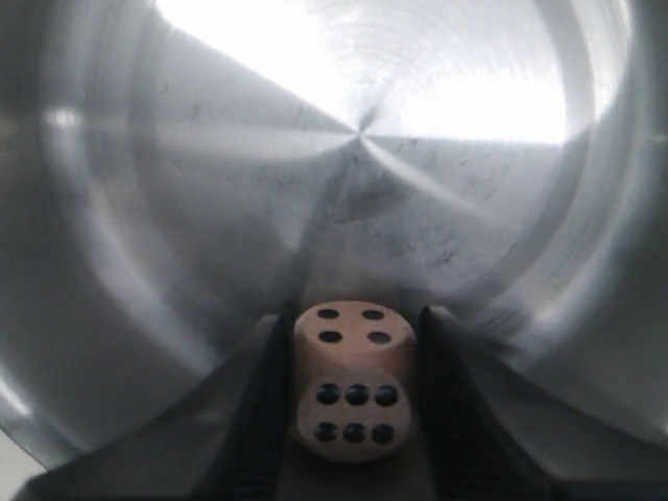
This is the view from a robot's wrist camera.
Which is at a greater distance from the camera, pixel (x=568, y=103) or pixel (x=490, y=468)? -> Pixel (x=568, y=103)
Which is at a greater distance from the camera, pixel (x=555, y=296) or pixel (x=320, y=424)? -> Pixel (x=555, y=296)
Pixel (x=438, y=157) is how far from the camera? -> About 13.3 centimetres
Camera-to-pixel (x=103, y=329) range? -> About 12.7 centimetres
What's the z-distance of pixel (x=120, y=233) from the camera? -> About 13.5 centimetres
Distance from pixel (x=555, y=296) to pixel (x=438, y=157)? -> About 5.0 centimetres
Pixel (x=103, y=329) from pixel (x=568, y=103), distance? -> About 12.8 centimetres
